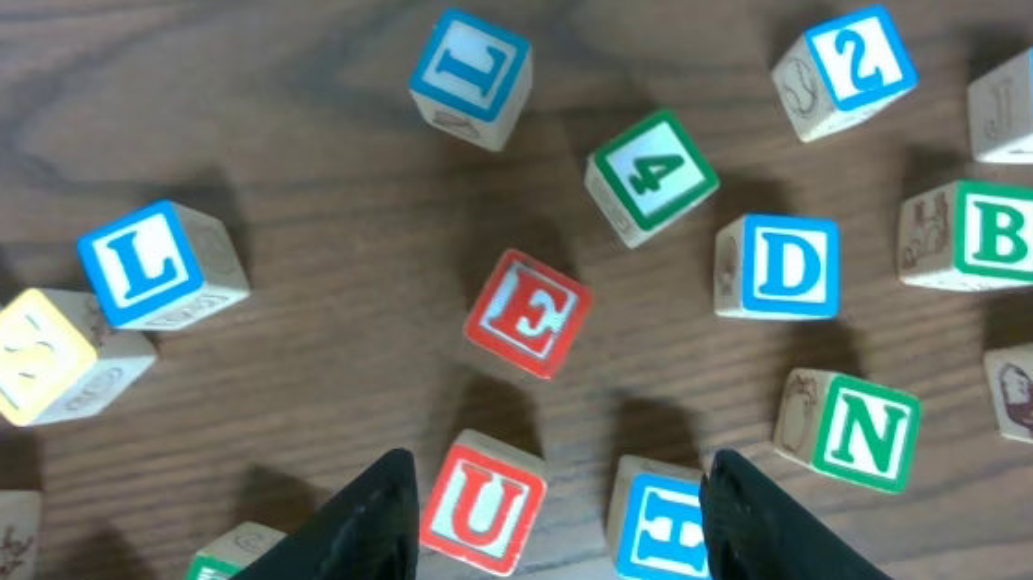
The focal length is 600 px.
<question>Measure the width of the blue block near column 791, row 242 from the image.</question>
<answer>3.0cm.</answer>
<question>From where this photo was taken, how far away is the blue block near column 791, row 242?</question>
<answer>18.4cm.</answer>
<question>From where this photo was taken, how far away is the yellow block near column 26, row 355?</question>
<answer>17.2cm.</answer>
